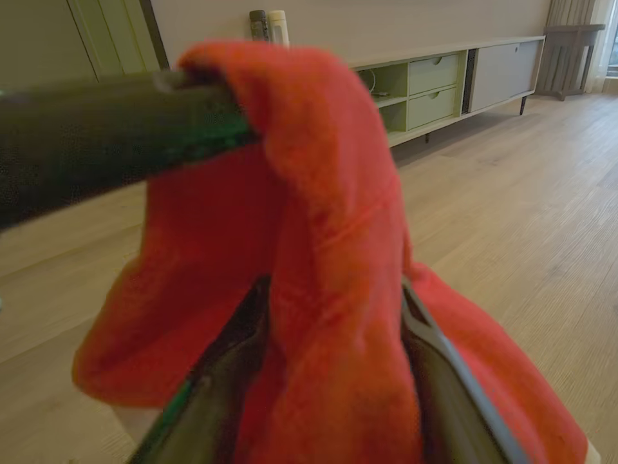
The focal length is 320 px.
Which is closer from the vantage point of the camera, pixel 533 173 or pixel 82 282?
pixel 82 282

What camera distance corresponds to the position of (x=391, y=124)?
1.574 m

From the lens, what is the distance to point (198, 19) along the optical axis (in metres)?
1.260

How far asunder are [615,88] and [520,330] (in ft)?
11.864

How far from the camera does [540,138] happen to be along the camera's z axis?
1857mm

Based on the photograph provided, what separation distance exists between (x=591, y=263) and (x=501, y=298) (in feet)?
1.100

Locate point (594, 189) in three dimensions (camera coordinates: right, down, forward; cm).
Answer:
(118.3, -17.5, 124.0)

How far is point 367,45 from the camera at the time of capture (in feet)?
5.613

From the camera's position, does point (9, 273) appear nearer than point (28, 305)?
No

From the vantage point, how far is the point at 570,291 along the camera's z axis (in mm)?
781

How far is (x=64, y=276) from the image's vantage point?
116.2cm

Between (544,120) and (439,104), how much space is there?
1176mm

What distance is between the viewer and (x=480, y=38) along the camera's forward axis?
7.421ft

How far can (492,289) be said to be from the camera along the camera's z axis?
82.2 centimetres

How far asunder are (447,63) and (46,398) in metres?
1.960

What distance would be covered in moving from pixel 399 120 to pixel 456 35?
110.7 centimetres

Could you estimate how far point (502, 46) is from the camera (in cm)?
178.7

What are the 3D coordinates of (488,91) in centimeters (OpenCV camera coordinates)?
(109.5, -85.1, 187.5)

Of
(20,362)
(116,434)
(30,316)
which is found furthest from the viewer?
(30,316)

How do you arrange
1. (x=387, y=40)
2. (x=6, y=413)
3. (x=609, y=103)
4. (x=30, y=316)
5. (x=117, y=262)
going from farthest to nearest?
(x=609, y=103)
(x=387, y=40)
(x=117, y=262)
(x=30, y=316)
(x=6, y=413)

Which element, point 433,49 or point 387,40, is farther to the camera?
point 387,40

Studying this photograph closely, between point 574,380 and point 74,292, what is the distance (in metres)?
1.378

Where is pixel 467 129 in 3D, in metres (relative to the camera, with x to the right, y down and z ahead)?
(1.111, -0.711, 2.175)
